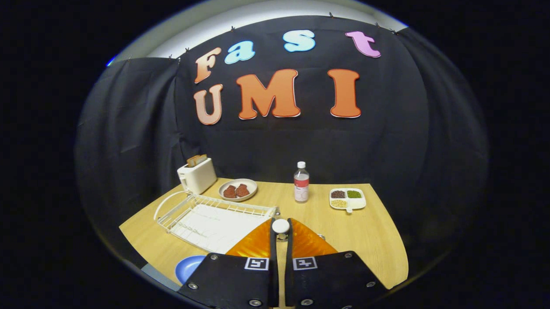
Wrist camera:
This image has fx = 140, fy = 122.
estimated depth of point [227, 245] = 32.6 cm
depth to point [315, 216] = 44.6 cm
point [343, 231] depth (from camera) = 34.8 cm
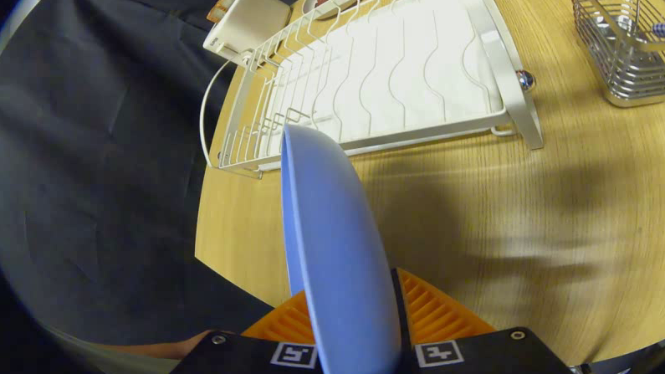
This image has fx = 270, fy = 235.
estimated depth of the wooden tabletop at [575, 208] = 14.8 cm
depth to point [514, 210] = 18.5 cm
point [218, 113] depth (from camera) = 97.7 cm
